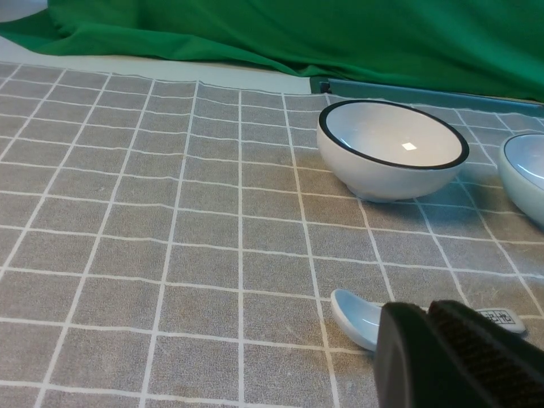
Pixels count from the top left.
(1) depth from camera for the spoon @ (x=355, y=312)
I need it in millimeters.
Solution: 280 mm
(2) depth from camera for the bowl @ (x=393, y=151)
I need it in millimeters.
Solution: 429 mm
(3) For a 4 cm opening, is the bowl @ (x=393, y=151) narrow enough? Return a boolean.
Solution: false
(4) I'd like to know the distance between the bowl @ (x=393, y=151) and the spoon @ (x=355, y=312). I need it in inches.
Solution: 7.7 in
